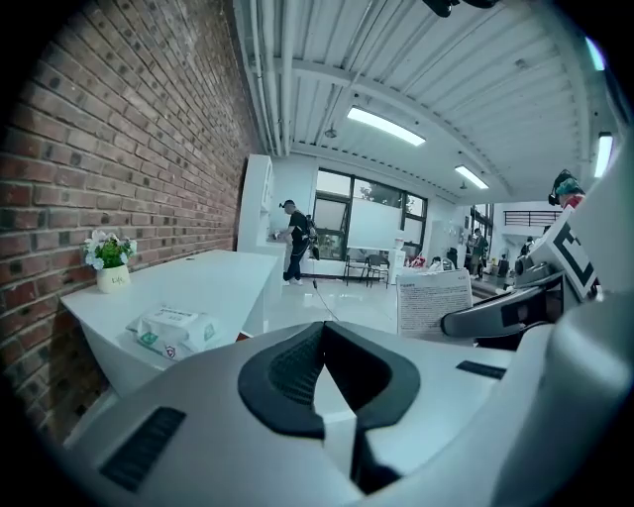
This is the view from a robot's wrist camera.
real distance point 426,151 to point 287,240 ... 3.14 m
depth to point 287,240 ... 2.57 m
nearest to cam (point 275,258|point 201,257) ... Point 201,257
estimated 3D distance, point 340,204 to point 201,257 ... 3.17 m
nearer of point 340,204 and point 426,151 ... Point 426,151
point 214,276 / point 275,258 distance ... 0.63 m
